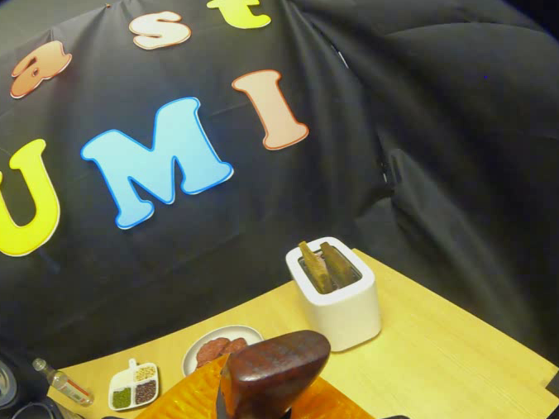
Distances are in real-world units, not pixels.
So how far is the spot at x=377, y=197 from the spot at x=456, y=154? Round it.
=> 36cm.
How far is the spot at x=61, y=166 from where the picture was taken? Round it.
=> 53cm.
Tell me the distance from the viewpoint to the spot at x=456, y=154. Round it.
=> 68cm.
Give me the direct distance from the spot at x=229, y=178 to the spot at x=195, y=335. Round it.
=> 50cm.
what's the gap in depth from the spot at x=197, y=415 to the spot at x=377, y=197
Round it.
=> 88cm.
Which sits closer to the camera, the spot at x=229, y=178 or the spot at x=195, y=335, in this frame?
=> The spot at x=195, y=335.
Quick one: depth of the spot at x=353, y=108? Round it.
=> 88cm.
